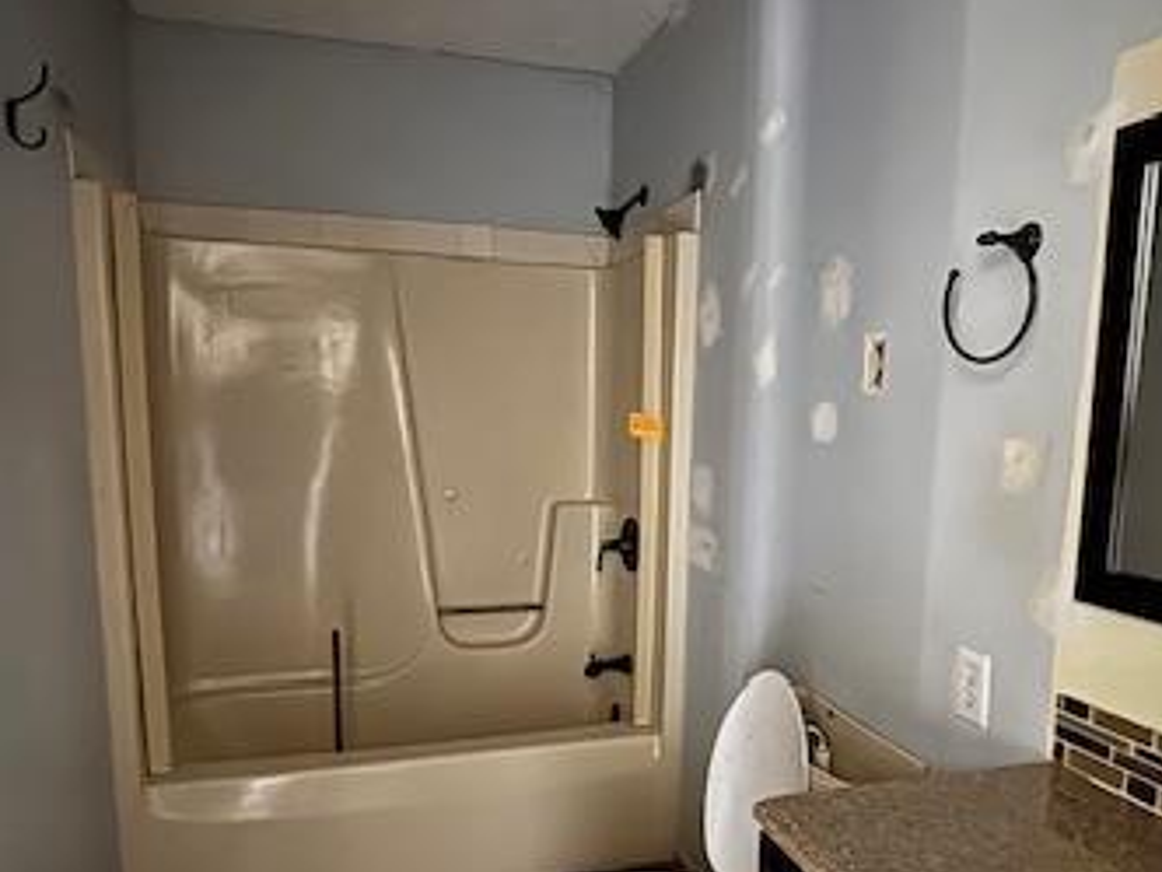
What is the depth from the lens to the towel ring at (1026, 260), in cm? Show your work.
Edges: (992, 228), (991, 368)
Physical size across the line of sight ≈ 19.8 cm
Size in pixels = √((992 - 991)² + (368 - 228)²) = 140 px
Focal length ≈ 900 px
Depth = focal length · physical size / size in pixels = 900 · 19.8 / 140 = 127.3 cm
